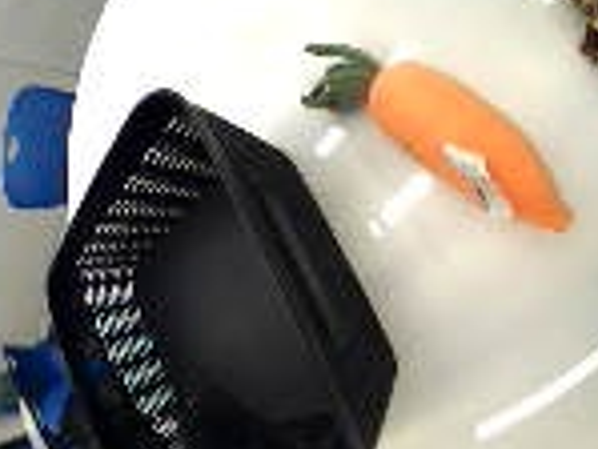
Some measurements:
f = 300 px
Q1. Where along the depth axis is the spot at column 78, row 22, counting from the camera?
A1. 123.1 cm

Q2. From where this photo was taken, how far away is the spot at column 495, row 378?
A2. 20.0 cm

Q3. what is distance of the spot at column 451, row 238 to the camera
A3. 22.3 cm

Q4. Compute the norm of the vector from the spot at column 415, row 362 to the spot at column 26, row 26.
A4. 205.1 cm

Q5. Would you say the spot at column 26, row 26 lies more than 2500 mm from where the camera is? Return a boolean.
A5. false

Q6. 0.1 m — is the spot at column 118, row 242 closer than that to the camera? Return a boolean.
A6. false

